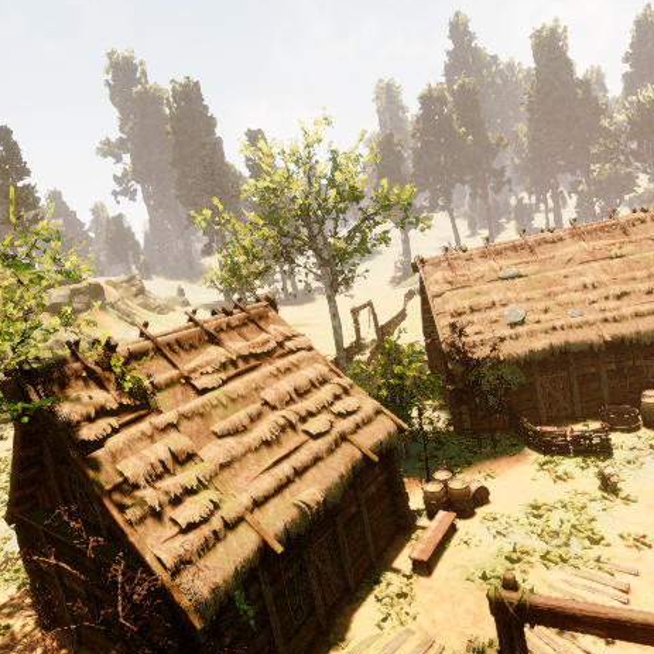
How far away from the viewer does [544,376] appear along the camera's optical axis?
20110 millimetres

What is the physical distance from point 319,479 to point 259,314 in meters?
6.20

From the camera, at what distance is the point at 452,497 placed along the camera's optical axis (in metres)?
14.6

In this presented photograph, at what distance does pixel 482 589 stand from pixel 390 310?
4659cm

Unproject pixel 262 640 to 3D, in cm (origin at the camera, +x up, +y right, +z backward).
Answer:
(-669, -142, -946)

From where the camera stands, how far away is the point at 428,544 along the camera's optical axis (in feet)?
41.9

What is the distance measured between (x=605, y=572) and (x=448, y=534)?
12.8ft

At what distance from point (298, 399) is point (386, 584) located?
5.45 metres

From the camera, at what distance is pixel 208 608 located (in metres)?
7.97

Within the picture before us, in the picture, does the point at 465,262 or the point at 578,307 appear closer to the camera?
the point at 578,307

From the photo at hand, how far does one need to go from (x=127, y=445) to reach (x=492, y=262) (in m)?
18.7

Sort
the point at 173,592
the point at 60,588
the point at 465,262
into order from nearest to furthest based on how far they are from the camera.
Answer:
1. the point at 173,592
2. the point at 60,588
3. the point at 465,262

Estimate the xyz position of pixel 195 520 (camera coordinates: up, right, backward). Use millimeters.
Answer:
(-3814, -2609, -8645)

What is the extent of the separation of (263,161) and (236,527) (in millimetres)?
20459

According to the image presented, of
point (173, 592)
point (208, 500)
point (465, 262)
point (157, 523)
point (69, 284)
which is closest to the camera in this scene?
point (173, 592)

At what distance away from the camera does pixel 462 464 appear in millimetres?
18149

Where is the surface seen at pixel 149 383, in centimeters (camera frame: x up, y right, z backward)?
(-142, -445, -1086)

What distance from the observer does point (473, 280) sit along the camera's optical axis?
2216cm

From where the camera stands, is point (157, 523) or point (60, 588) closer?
point (157, 523)

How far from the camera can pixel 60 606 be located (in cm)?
1236

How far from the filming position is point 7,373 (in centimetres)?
945

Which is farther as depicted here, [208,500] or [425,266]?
[425,266]

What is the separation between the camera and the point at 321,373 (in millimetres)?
14181
